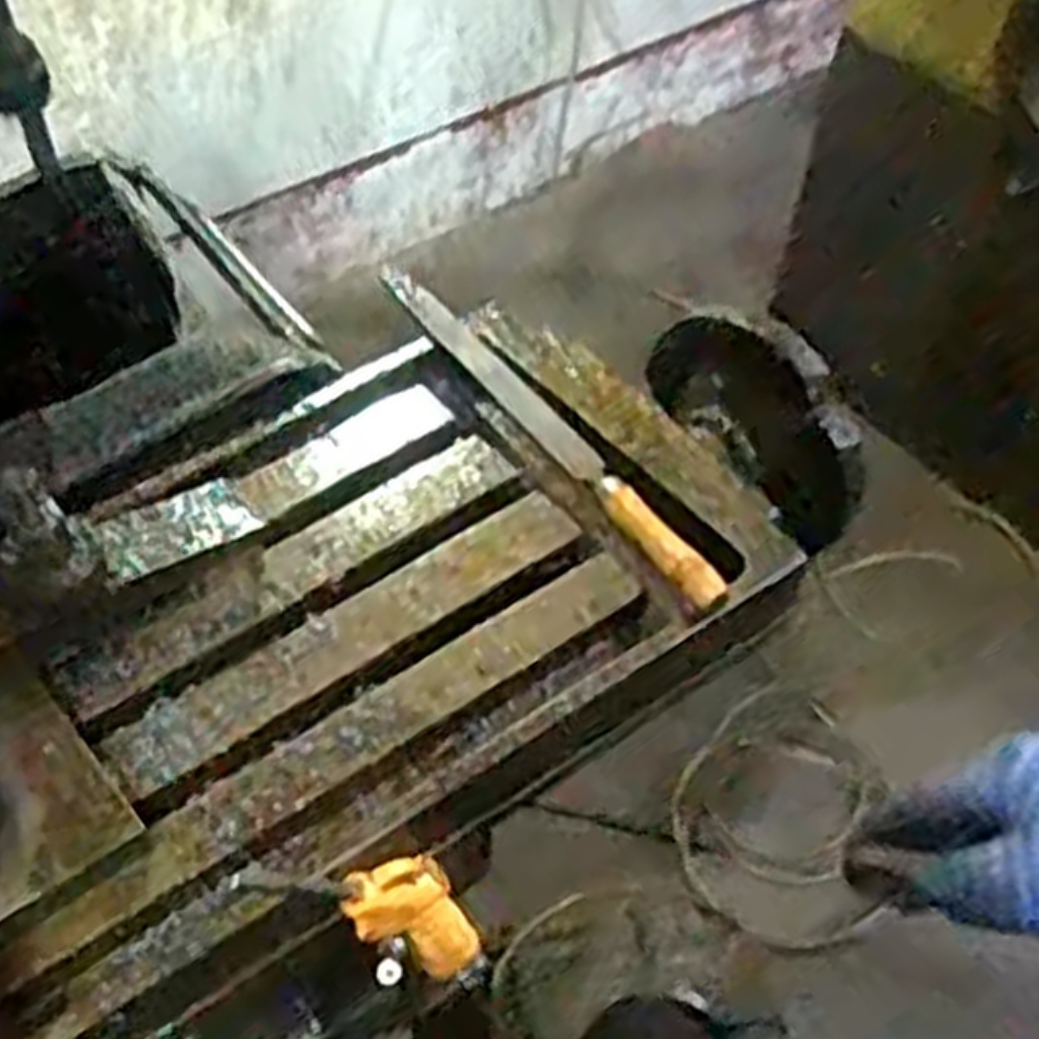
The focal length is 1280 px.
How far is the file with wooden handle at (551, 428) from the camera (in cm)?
66.5
